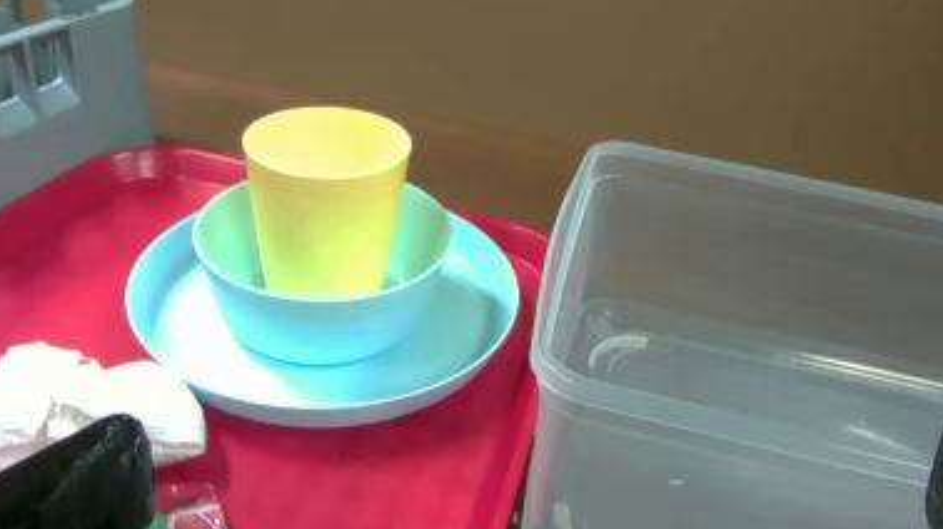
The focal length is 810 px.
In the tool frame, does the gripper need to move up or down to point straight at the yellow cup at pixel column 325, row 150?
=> For pointing at the yellow cup at pixel column 325, row 150, the required vertical shift in the gripper frame is down.
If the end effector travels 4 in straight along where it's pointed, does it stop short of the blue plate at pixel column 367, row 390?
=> Yes
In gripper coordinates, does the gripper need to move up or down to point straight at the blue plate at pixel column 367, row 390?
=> To aim directly at the blue plate at pixel column 367, row 390, the end effector must shift, in its own frame, down.
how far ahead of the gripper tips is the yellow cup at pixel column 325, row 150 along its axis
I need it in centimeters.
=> The axial distance from the jaws to the yellow cup at pixel column 325, row 150 is 27.3 cm.
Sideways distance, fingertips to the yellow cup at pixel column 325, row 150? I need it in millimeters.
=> The left-right offset of the yellow cup at pixel column 325, row 150 with respect to the end effector is 102 mm to the left.
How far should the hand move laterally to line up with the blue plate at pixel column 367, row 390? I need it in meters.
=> The horizontal offset in the image from the tool tip to the blue plate at pixel column 367, row 390 is 0.076 m to the left.
